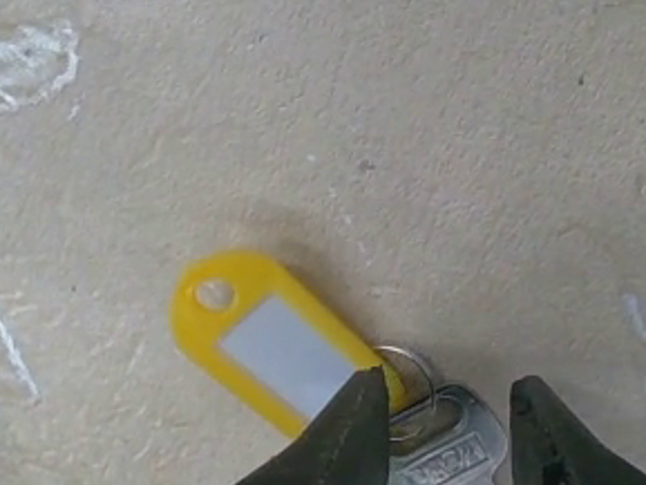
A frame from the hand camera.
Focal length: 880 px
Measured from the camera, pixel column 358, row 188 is 152 mm away.
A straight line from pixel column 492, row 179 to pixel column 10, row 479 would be 110 mm long.
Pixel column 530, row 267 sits 151 mm from the camera.
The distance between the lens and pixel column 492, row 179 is 148 mm.
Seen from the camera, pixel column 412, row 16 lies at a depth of 144 mm.
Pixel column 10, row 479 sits 178 mm from the camera.
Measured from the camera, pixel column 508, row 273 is 152 mm away.
